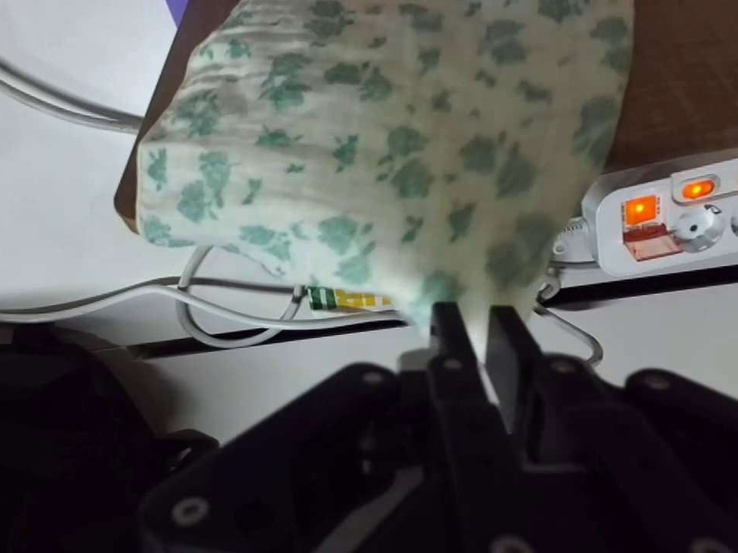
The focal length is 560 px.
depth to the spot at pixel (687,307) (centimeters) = 51.8
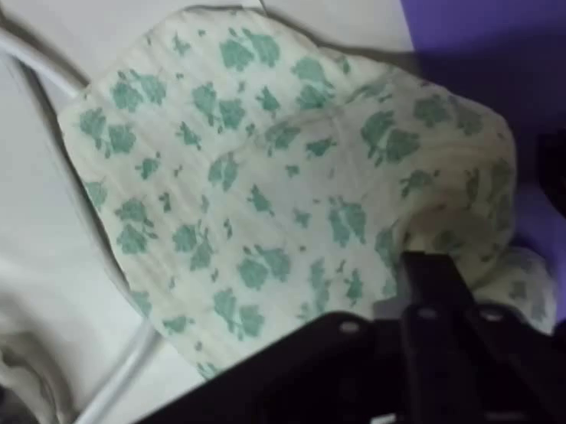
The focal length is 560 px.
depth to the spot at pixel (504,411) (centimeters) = 10.1
